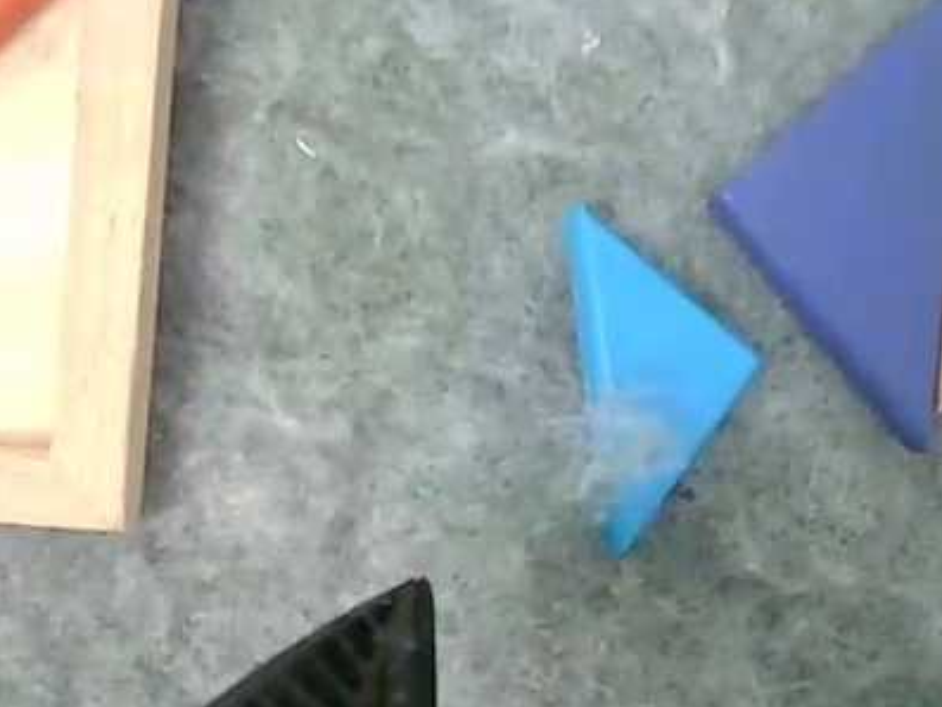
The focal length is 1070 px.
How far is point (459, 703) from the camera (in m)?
0.155
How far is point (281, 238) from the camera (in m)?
0.151
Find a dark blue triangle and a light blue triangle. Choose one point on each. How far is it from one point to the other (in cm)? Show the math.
Dark blue triangle: at (843, 209), depth: about 14.8 cm
Light blue triangle: at (663, 361), depth: about 14.6 cm
Difference across the image: about 3.3 cm
Depth difference = 14.8 - 14.6 = 0.2 cm
Straight-line distance = sqrt(difference across the image^2 + depth difference^2) = sqrt(3.3^2 + 0.2^2) = 3.3 cm
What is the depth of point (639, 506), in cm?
14.9
